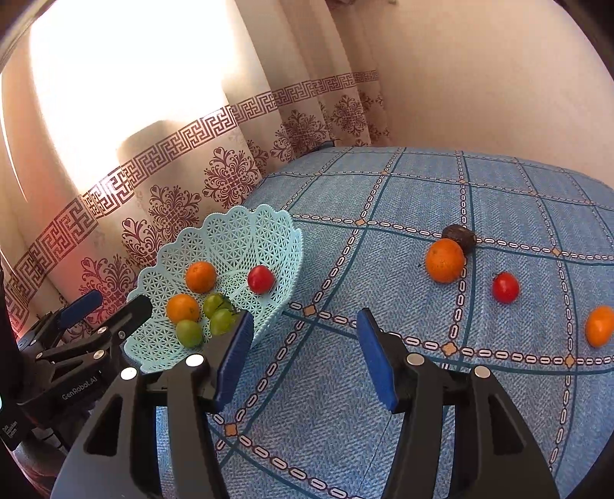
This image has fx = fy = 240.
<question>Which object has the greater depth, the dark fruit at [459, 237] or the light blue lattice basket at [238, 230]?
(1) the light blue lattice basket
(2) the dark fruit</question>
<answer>1</answer>
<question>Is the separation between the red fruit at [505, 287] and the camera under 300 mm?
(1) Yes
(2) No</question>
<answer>1</answer>
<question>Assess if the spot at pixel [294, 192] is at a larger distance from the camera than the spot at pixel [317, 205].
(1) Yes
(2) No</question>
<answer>1</answer>
